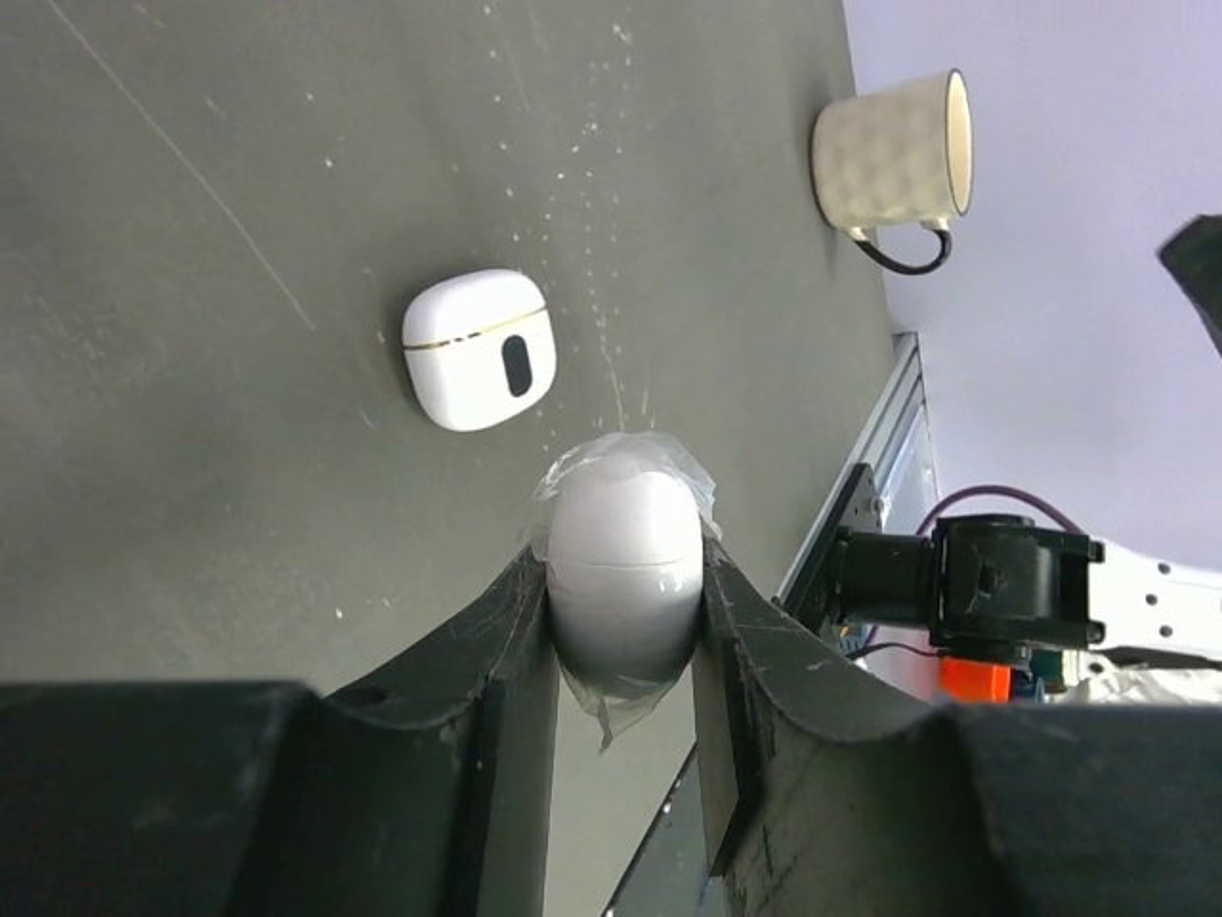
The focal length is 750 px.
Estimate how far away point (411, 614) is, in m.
0.225
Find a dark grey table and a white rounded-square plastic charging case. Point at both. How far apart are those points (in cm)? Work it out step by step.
Dark grey table: pixel (191, 383), depth ~ 17.1 cm
White rounded-square plastic charging case: pixel (478, 348), depth ~ 21.5 cm
Gap in the image plane ~ 6.0 cm
Depth gap = 21.5 - 17.1 = 4.4 cm
Total distance = sqrt(gap in the image plane**2 + depth gap**2) = sqrt(6.0**2 + 4.4**2) = 7.4 cm
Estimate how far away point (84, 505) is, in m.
0.154
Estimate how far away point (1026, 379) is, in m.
0.705
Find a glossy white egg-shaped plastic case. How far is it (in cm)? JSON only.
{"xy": [615, 535], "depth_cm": 11.1}
